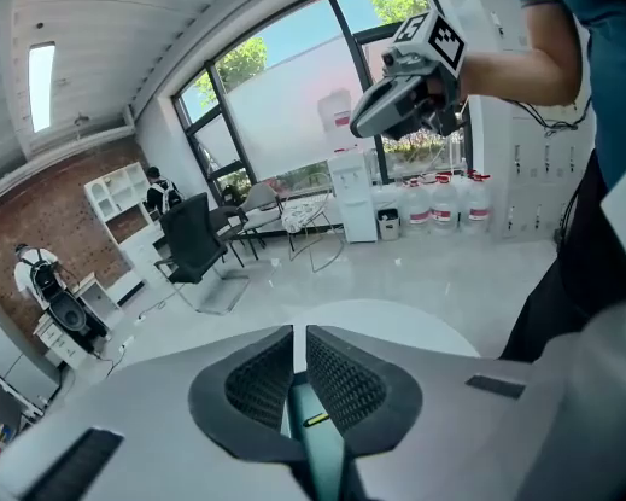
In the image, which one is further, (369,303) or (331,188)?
(331,188)

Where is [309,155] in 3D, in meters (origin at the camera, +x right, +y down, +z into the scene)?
(-0.039, -1.296, 2.290)

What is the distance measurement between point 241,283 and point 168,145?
9.134ft

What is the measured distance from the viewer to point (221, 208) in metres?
2.462

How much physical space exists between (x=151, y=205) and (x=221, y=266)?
4.877 feet

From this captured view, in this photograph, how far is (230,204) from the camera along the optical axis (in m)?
2.960

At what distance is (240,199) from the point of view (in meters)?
2.952

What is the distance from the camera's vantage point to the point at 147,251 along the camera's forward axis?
2.514 m

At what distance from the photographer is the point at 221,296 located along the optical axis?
1.861 meters

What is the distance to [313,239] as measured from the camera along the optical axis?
7.804ft

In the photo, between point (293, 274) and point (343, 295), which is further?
point (293, 274)

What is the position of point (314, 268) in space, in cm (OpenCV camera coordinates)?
(1.3, 18.6, 187.2)

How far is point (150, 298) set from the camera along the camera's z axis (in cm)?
221.9

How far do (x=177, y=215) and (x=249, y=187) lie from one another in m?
1.872

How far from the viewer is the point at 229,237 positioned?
218.8 centimetres

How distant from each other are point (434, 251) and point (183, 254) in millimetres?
2182

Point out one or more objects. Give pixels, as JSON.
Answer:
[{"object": "yellow knife", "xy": [316, 418]}]

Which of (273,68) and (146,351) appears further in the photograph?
(273,68)
